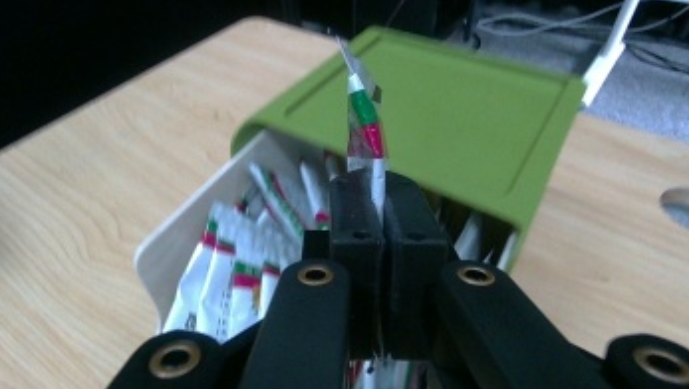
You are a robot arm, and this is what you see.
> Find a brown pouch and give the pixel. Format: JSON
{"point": null}
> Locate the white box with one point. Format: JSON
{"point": [165, 249]}
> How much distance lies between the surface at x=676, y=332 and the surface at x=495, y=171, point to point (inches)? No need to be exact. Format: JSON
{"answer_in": 7}
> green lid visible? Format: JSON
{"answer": true}
